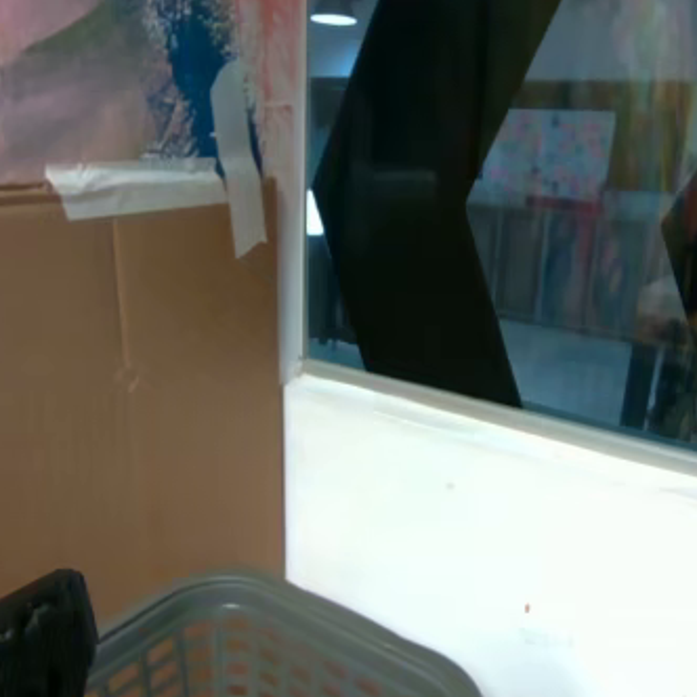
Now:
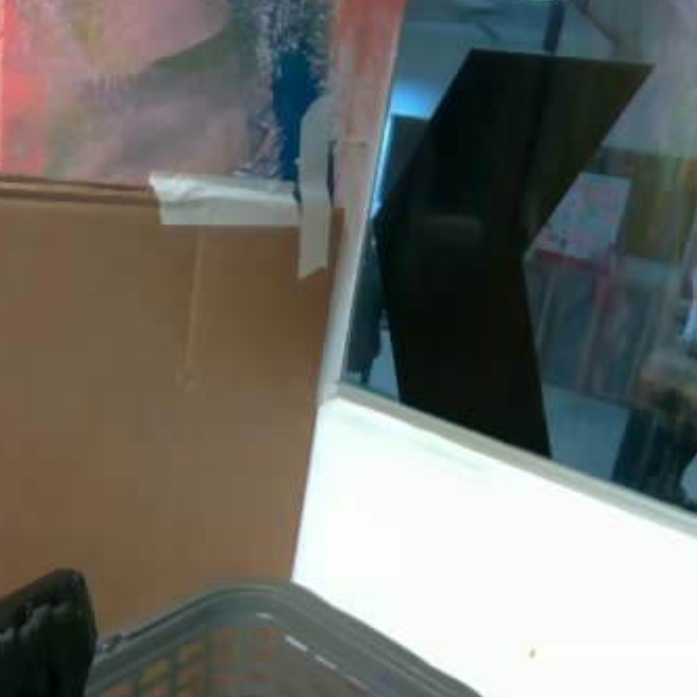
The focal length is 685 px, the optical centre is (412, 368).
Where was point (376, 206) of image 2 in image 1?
[311, 171]
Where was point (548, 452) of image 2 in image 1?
[521, 404]
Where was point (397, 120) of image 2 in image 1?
[314, 81]
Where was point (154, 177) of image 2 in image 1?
[50, 171]
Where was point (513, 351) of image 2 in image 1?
[468, 303]
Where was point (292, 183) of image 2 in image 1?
[212, 158]
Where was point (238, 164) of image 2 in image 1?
[145, 146]
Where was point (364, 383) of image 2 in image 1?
[330, 355]
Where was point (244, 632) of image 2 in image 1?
[216, 626]
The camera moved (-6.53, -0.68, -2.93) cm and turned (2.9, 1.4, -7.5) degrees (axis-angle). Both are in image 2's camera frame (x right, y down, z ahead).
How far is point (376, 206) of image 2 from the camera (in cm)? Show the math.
In image 1: (311, 171)
Lens distortion: small
Corrected for the turn = (311, 171) rotated by (-2.9, -1.4, 7.5) degrees = (319, 195)
Disparity in x = 319 - 376 = -57 px
Pixels from centre = 319 - 412 = -93 px
Depth = (focal length × move right - pixels from centre × move ahead) / disparity = (685 × (-6.53) - (-93) × (-2.93)) / (-57) = (-4473.05 - 272.49) / (-57) = -4745.54 / (-57) = 83.3 cm
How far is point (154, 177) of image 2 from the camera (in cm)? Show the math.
In image 1: (50, 171)
Lens distortion: small
Corrected for the turn = (50, 171) rotated by (-2.9, -1.4, 7.5) degrees = (61, 159)
Disparity in x = 61 - 154 = -93 px
Pixels from centre = 61 - 412 = -351 px
Depth = (focal length × move right - pixels from centre × move ahead) / disparity = (685 × (-6.53) - (-351) × (-2.93)) / (-93) = (-4473.05 - 1028.43) / (-93) = -5501.48 / (-93) = 59.2 cm
